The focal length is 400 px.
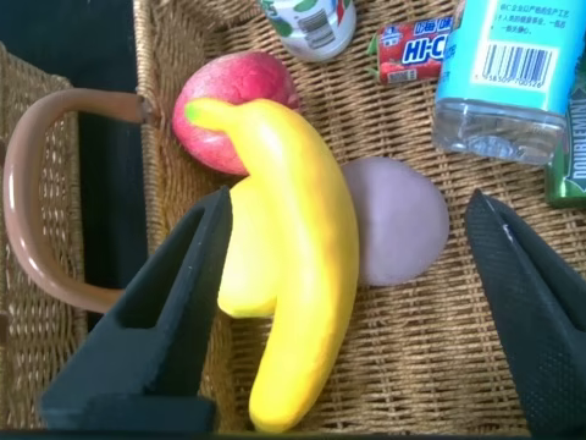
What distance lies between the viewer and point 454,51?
7.04 inches

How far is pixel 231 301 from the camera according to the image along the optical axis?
0.21 m

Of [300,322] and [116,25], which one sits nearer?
[300,322]

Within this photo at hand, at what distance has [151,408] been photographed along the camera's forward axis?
0.07m

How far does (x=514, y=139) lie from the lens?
0.570 feet

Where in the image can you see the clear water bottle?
[517, 73]

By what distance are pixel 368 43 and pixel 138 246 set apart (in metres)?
0.21

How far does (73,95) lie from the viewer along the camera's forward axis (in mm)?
191

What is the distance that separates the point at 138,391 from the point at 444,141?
0.567 feet

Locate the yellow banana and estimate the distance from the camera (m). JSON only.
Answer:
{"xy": [296, 269], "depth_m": 0.181}

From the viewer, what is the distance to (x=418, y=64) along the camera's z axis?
0.739 ft

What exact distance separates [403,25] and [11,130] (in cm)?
25.6

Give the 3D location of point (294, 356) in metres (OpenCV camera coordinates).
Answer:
(0.001, 0.065, 0.188)

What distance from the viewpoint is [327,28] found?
0.756 feet

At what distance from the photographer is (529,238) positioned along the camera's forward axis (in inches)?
3.75

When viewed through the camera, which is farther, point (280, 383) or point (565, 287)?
point (280, 383)

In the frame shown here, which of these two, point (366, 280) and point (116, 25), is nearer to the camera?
point (366, 280)

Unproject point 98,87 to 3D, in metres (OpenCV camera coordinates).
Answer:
(-0.155, -0.106, 0.327)

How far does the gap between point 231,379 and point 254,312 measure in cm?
5.1
